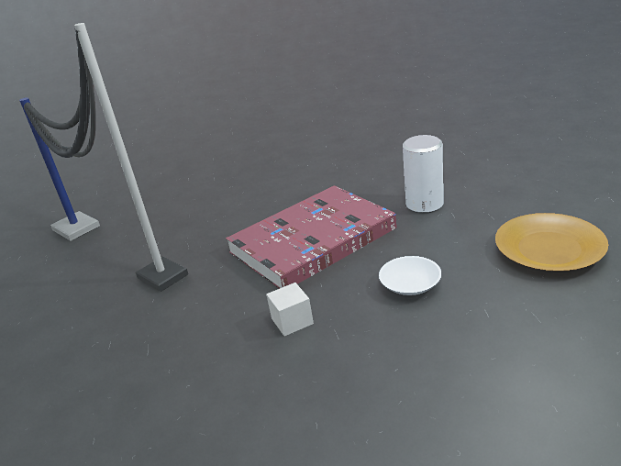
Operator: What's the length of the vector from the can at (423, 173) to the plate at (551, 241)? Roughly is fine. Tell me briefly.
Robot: Approximately 9in.
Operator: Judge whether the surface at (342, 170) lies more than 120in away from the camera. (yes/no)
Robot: no
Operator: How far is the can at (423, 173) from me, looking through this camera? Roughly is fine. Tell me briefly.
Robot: Around 39in.
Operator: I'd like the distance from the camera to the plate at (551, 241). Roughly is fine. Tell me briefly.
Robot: Roughly 35in from the viewpoint.
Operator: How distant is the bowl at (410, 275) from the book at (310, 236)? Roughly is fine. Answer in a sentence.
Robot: The distance is about 7in.
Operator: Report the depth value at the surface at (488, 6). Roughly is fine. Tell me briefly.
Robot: About 90in.
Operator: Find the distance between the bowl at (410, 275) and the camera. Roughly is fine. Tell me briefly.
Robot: Around 34in.
